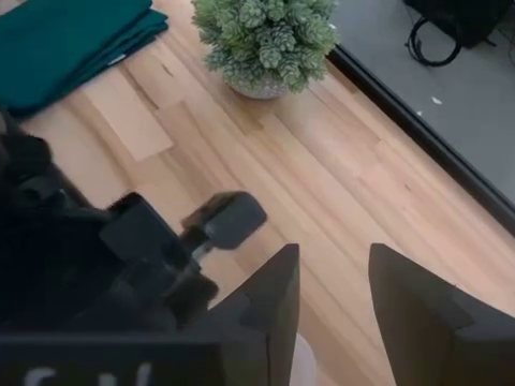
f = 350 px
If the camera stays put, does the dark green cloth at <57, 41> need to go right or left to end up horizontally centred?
right
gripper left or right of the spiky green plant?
right
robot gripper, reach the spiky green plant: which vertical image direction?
up
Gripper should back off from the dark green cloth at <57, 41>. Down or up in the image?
down
